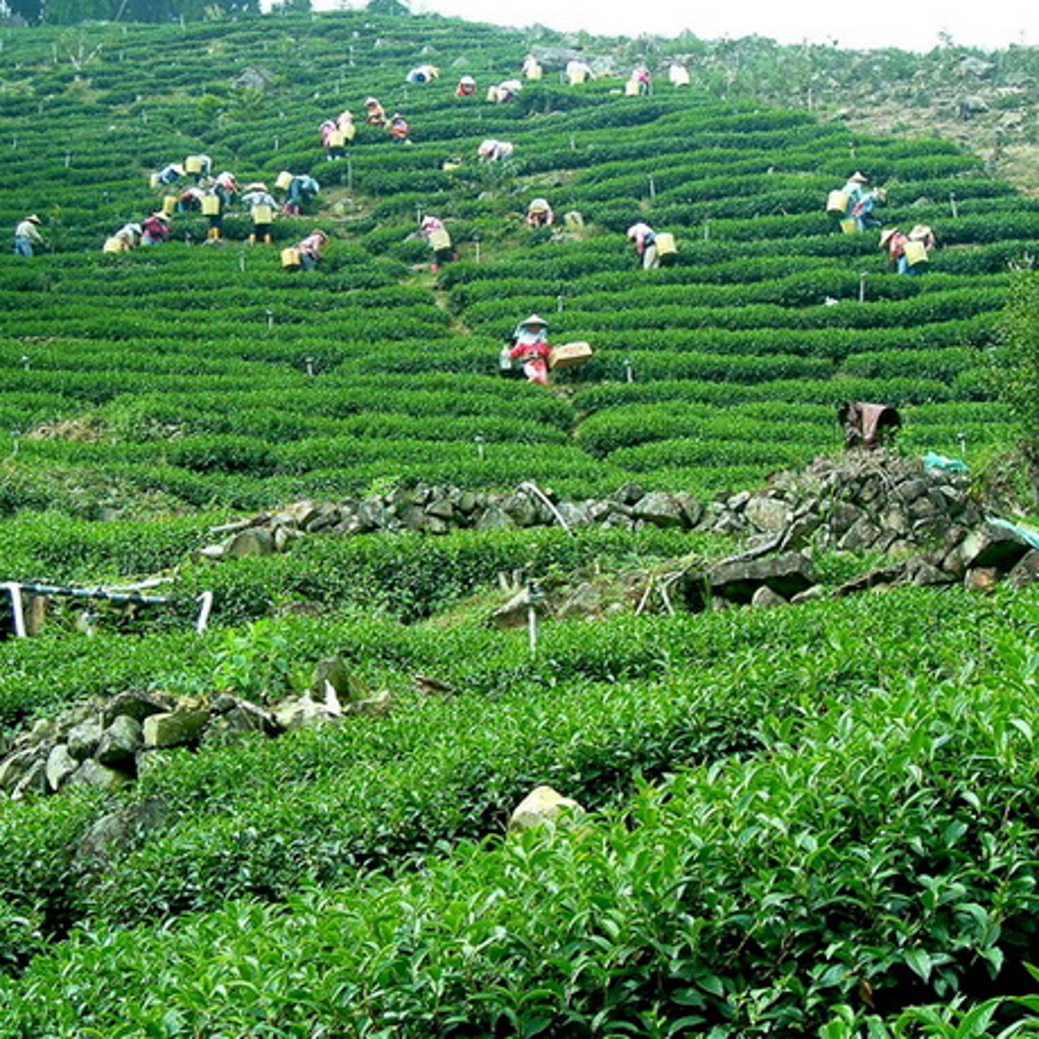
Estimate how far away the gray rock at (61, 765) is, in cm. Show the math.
Edges: (76, 758), (49, 788)
True size ≈ 32.1 cm
Apparent size = √((76 − 49)² + (788 − 758)²) = 40 px
Focal length ≈ 1270 px
Distance from the camera = focal length × true size ÷ apparent size = 1270 × 32.1 ÷ 40 = 1019.2 cm
